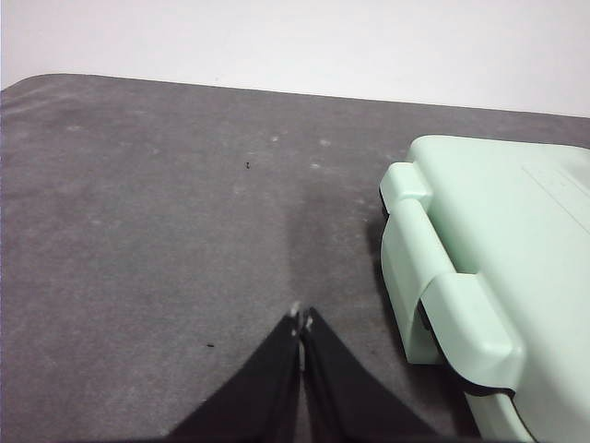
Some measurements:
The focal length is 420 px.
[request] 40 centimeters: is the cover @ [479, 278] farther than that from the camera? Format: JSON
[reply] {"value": false}
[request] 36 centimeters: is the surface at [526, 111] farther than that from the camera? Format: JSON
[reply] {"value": true}
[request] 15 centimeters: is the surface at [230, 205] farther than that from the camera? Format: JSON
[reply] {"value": true}
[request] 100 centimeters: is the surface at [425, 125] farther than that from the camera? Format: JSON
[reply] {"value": false}
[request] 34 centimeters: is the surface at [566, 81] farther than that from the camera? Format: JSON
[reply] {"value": true}
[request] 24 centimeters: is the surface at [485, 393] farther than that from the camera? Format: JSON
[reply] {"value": false}
